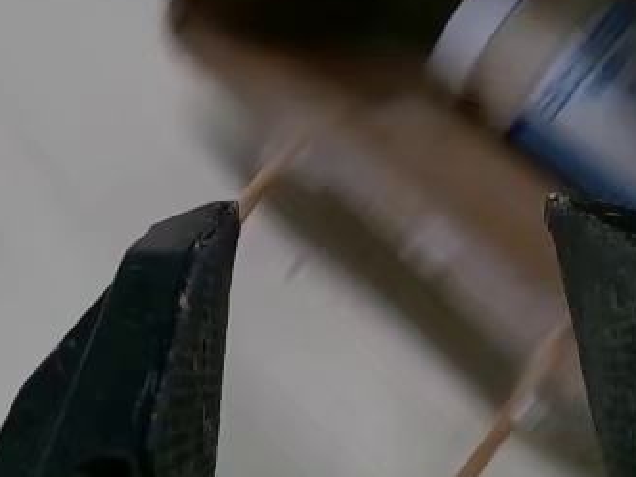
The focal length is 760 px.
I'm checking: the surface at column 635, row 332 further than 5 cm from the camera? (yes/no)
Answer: Yes.
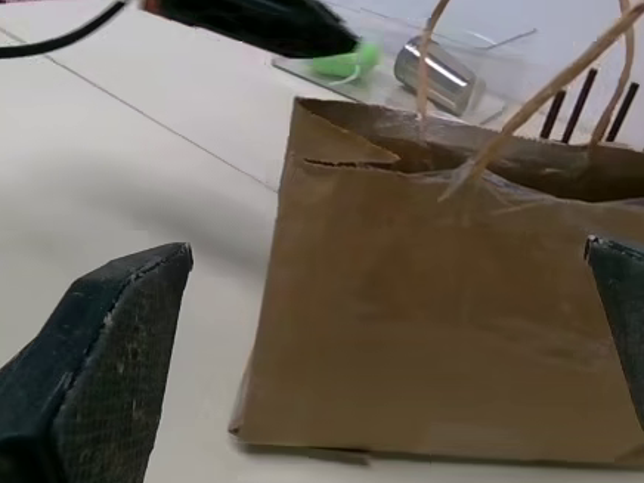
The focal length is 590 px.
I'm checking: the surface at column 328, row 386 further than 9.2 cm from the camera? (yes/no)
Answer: Yes.
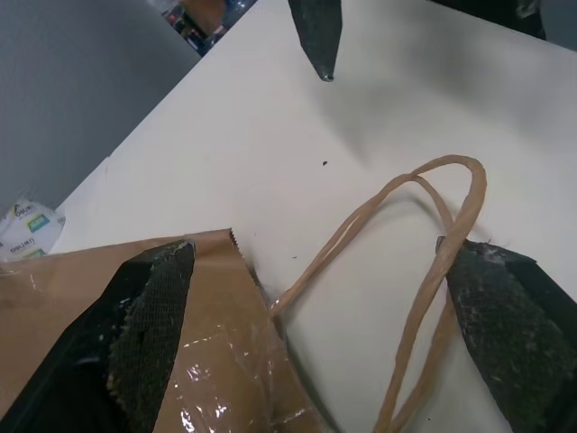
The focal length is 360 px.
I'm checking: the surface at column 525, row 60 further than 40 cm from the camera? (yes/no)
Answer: No.
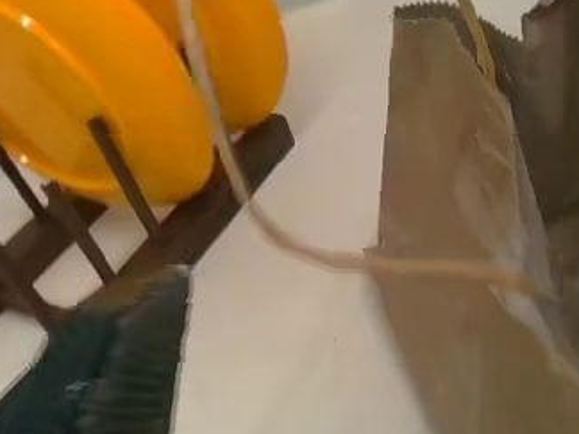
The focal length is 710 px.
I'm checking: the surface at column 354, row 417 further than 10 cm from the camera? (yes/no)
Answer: Yes.
